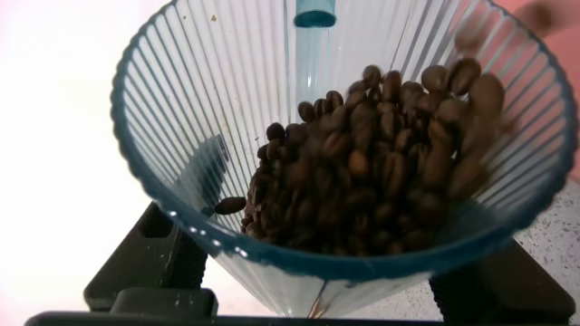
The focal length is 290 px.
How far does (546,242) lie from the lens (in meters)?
0.17

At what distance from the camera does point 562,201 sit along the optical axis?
0.16 m

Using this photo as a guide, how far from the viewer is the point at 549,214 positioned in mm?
171

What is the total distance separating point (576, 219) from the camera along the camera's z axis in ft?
0.52

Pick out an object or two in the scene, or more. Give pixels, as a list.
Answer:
- beans (381, 163)
- cup (335, 136)

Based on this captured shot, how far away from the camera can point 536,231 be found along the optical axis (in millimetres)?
179

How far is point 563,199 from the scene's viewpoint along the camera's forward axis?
16.3cm
